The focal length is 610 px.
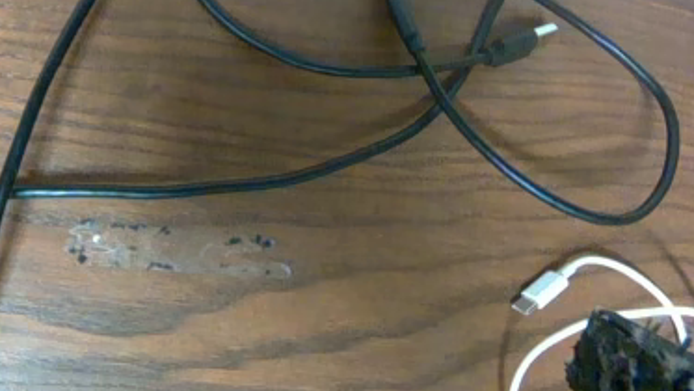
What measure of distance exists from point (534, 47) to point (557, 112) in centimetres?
3.1

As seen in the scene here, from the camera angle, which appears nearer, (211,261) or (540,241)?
(211,261)

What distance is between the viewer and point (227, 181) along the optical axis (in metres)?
0.222

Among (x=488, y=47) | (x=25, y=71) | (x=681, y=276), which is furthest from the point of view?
(x=681, y=276)

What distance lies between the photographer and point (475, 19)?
0.269m

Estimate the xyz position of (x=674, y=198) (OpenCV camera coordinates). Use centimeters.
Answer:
(15.0, 0.1, 30.4)

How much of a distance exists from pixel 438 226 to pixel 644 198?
10.7cm

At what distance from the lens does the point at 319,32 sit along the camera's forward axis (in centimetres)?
24.1

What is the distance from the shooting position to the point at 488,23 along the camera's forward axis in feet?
0.884

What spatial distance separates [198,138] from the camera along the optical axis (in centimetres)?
21.9

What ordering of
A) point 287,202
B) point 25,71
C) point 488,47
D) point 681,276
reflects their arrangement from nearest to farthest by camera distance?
point 25,71 → point 287,202 → point 488,47 → point 681,276

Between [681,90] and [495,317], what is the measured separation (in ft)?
0.490

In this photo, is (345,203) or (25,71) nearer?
(25,71)

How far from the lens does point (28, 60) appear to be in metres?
0.197

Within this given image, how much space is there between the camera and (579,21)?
28.7 centimetres

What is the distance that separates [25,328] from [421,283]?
0.149m

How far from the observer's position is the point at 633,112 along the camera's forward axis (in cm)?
29.8

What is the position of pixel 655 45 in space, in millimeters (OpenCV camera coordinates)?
(146, -72, 307)

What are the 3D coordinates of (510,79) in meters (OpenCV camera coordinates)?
(0.070, -0.051, 0.274)

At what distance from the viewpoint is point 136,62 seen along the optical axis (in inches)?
8.35

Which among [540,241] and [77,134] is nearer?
[77,134]

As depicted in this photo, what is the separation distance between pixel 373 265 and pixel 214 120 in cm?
8.4

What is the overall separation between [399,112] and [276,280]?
8.5 cm
